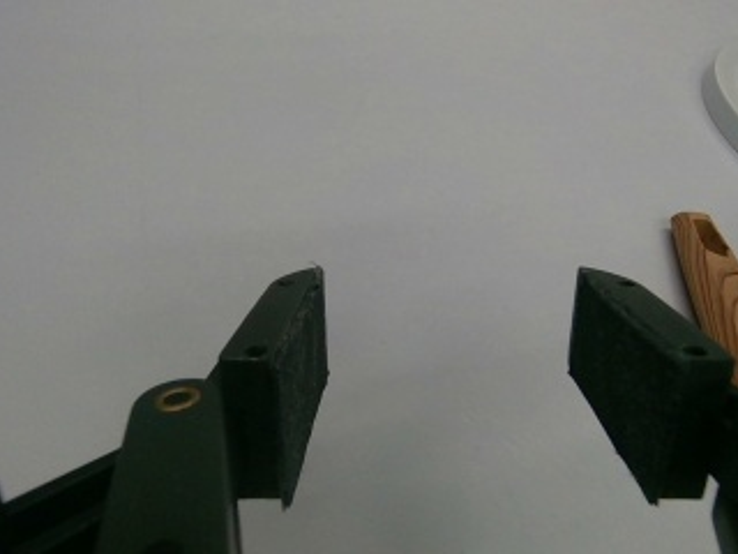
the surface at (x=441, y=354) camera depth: 15.7 cm.
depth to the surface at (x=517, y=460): 13.8 cm.
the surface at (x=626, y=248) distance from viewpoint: 19.2 cm.
